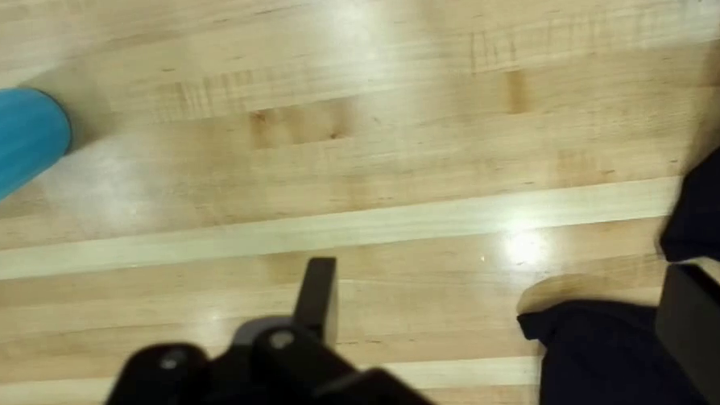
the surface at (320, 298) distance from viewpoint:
5in
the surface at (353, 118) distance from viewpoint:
15in
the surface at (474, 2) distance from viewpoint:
13in
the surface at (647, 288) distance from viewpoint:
15in
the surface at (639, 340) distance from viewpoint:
15in
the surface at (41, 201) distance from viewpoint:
18in
